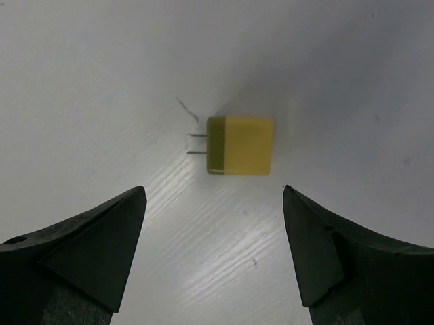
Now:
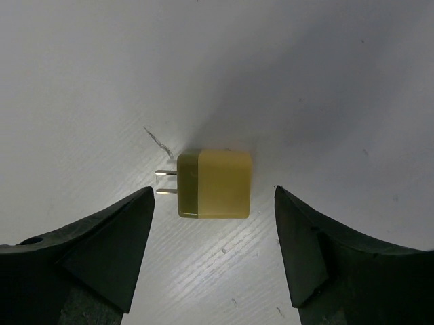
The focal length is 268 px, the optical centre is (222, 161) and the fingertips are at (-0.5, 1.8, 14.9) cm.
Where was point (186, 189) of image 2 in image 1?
[214, 150]
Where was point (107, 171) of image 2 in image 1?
[143, 137]
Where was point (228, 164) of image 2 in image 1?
[252, 125]
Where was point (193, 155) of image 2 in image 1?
[221, 120]
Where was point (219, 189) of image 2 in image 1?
[244, 149]
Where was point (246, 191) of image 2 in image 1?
[268, 152]
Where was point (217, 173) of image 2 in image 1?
[242, 134]
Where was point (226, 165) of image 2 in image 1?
[250, 127]
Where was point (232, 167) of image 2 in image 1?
[255, 128]
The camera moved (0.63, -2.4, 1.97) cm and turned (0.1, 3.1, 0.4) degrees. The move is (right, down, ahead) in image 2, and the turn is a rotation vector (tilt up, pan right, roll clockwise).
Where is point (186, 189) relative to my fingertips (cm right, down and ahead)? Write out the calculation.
Match in image 1: (214, 150)
Lens distortion: small
Without the rotation = (214, 150) rotated by (-0.1, -3.1, -0.4) degrees = (199, 151)
Disparity in y = 151 - 189 = -38 px
Pixels from centre = 151 - 161 = -10 px
Depth = (focal length * move down - pixels from centre * move ahead) / disparity = (268 * (-2.4) - (-10) * 1.97) / (-38) = (-643.2 - (-19.7)) / (-38) = -623.5 / (-38) = 16.4 cm
Right of the camera = (x - centre x) * depth / focal length = (186 - 222) * 16.4 / 268 = -2.2 cm
Down from the camera = (y - centre y) * depth / focal length = (189 - 161) * 16.4 / 268 = 1.7 cm
From the fingertips = (right, down, depth) - fingertips = (-2.2, 1.7, 16.4) - (-0.5, 1.8, 14.9) = (-1.7, -0.1, 1.5) cm
If I closed now, would that point be between the fingertips? maybe
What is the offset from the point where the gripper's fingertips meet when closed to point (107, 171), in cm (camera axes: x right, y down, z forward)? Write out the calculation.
Match in image 1: (143, 137)
Lens distortion: small
Without the rotation = (143, 137) rotated by (-0.1, -3.1, -0.4) degrees = (127, 138)
Disparity in y = 138 - 171 = -33 px
Pixels from centre = 138 - 161 = -23 px
Depth = (focal length * move down - pixels from centre * move ahead) / disparity = (268 * (-2.4) - (-23) * 1.97) / (-33) = (-643.2 - (-45.31)) / (-33) = -597.89 / (-33) = 18.1 cm
Right of the camera = (x - centre x) * depth / focal length = (107 - 222) * 18.1 / 268 = -7.8 cm
Down from the camera = (y - centre y) * depth / focal length = (171 - 161) * 18.1 / 268 = 0.7 cm
From the fingertips = (right, down, depth) - fingertips = (-7.8, 0.7, 18.1) - (-0.5, 1.8, 14.9) = (-7.3, -1.1, 3.2) cm
If I closed now, would that point be between the fingertips? no
